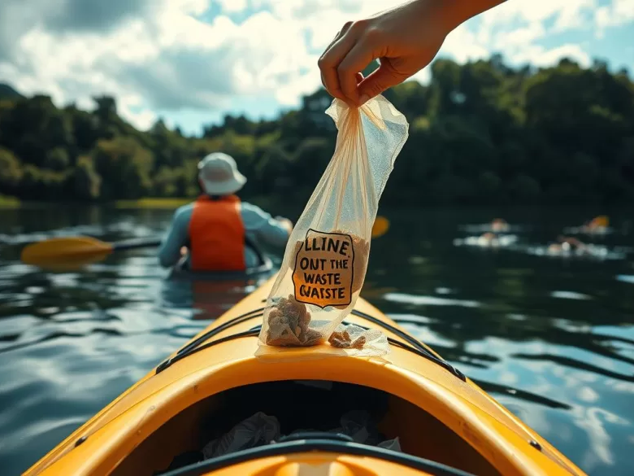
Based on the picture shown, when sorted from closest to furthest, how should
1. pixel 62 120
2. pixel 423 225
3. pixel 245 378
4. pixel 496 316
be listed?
pixel 245 378 < pixel 496 316 < pixel 423 225 < pixel 62 120

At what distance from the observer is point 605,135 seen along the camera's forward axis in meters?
46.5

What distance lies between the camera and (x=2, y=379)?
3.24 m

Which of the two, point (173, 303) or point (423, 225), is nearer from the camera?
point (173, 303)

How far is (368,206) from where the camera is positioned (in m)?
1.59

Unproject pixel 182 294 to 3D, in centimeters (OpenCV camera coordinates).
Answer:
(-133, 57, 551)

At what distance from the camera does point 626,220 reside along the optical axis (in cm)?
2127

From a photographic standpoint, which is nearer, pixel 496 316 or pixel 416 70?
pixel 416 70

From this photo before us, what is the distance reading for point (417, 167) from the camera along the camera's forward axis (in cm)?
4494

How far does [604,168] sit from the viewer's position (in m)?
44.0

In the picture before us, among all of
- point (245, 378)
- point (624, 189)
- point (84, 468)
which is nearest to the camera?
point (84, 468)

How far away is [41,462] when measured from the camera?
1483 mm

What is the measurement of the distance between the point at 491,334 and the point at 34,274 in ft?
19.8

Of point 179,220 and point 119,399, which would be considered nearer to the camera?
point 119,399

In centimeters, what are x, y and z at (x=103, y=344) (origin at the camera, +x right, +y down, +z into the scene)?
(-152, 76, 399)

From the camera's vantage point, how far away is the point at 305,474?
3.37 ft

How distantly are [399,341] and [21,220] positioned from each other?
2588 centimetres

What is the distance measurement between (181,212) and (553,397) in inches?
155

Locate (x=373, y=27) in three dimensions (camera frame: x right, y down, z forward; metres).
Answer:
(0.12, -0.45, 1.17)

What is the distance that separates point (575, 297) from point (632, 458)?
400 centimetres

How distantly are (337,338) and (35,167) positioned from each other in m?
75.9

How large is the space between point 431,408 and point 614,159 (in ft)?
168

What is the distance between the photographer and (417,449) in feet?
6.12
